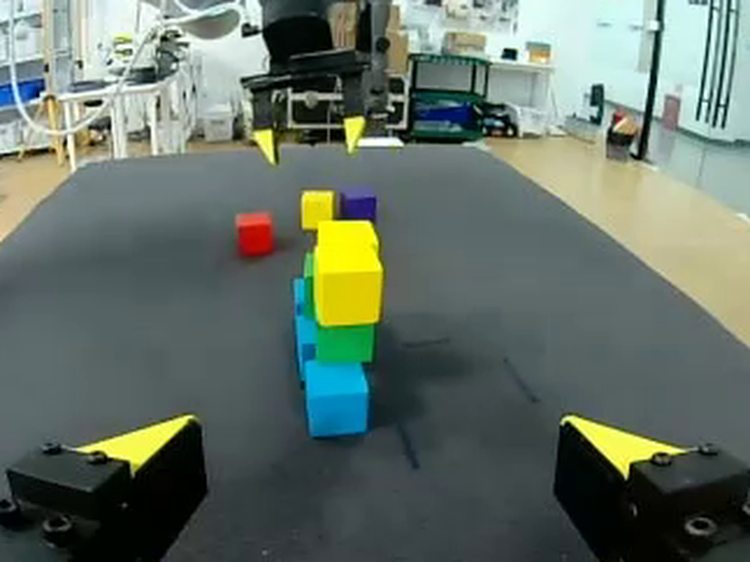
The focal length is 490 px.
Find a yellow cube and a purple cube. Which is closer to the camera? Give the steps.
Yellow cube: at (349, 270), depth: about 22.6 cm
Purple cube: at (354, 200), depth: about 49.4 cm
Depths: 22.6 < 49.4
Closer to the camera: yellow cube
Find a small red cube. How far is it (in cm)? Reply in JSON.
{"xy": [256, 228], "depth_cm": 42.1}
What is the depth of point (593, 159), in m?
4.002
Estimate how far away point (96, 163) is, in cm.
67.1
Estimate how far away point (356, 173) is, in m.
0.658
